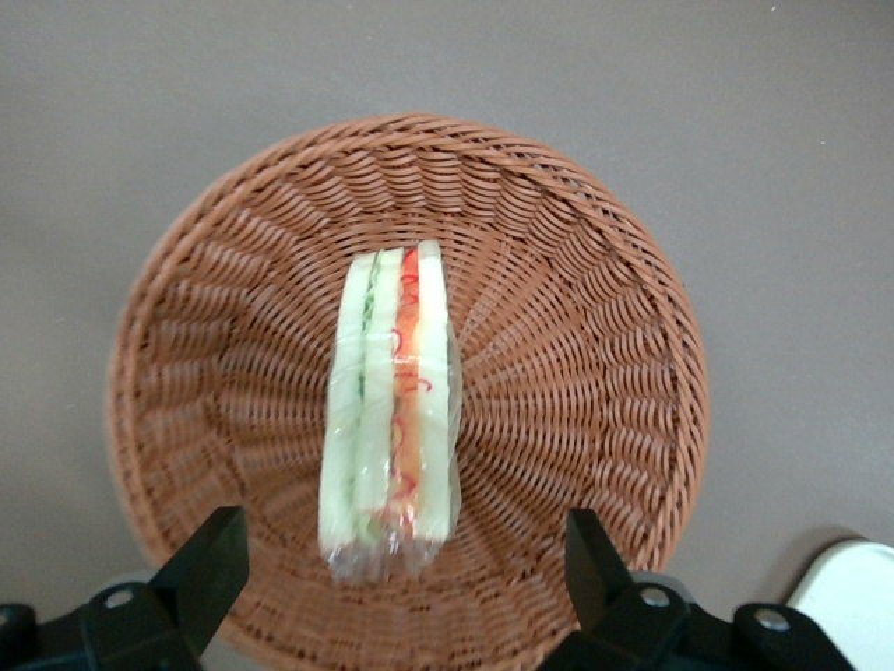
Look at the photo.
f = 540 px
how far do the fingers have to go forward to get to the basket located at column 587, row 322
Answer: 15.2 centimetres.
State the lateral offset of the sandwich located at column 389, row 414 with respect to the gripper tips.
Answer: 1.1 centimetres left.
how far up or down should you move the gripper, in its own frame, to line up on the sandwich located at column 389, row 414?
Answer: 1.7 centimetres up.
How far left/right must the TCP travel to sit in line with the basket located at column 587, row 322?
Answer: 9.0 centimetres right.
